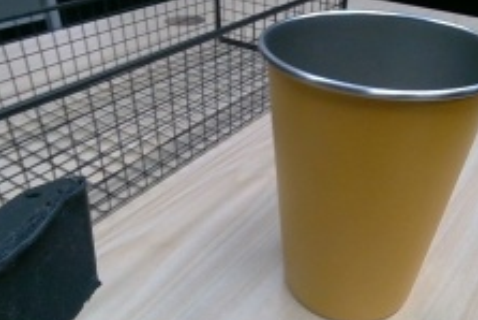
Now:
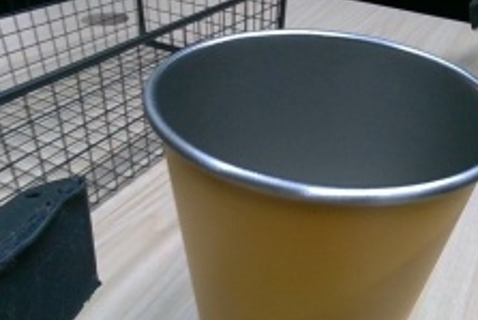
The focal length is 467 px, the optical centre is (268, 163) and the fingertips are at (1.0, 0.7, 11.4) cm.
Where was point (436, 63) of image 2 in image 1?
[464, 31]
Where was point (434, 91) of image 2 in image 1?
[462, 52]
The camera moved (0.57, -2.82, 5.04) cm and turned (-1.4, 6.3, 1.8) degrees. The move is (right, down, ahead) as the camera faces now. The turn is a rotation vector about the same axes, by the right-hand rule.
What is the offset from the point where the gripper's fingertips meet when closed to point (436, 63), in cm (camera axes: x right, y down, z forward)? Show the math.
Match in image 1: (464, 31)
Lens distortion: small
With the camera's turn undone = (464, 31) rotated by (1.4, -6.3, -1.8) degrees = (403, 19)
Shift in y = 19 - 63 = -44 px
Pixels from centre = 19 - 163 = -144 px
Depth = (focal length * move down - pixels from centre * move ahead) / shift = (467 * (-2.82) - (-144) * 5.04) / (-44) = (-1316.94 - (-725.76)) / (-44) = -591.18 / (-44) = 13.4 cm
Right of the camera = (x - centre x) * depth / focal length = (436 - 268) * 13.4 / 467 = 4.8 cm
Down from the camera = (y - centre y) * depth / focal length = (63 - 163) * 13.4 / 467 = -2.9 cm
Offset = (right, down, depth) - fingertips = (4.8, -2.9, 13.4) - (1.0, 0.7, 11.4) = (3.8, -3.6, 2.0) cm
Between the fingers? no
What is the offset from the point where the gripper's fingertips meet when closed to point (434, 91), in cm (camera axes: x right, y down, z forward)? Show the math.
Match in image 1: (462, 52)
Lens distortion: small
With the camera's turn undone = (462, 52) rotated by (1.4, -6.3, -1.8) degrees = (402, 39)
Shift in y = 39 - 91 = -52 px
Pixels from centre = 39 - 163 = -124 px
Depth = (focal length * move down - pixels from centre * move ahead) / shift = (467 * (-2.82) - (-124) * 5.04) / (-52) = (-1316.94 - (-624.96)) / (-52) = -691.98 / (-52) = 13.3 cm
Right of the camera = (x - centre x) * depth / focal length = (434 - 268) * 13.3 / 467 = 4.7 cm
Down from the camera = (y - centre y) * depth / focal length = (91 - 163) * 13.3 / 467 = -2.1 cm
Offset = (right, down, depth) - fingertips = (4.7, -2.1, 13.3) - (1.0, 0.7, 11.4) = (3.7, -2.8, 1.9) cm
Between the fingers? no
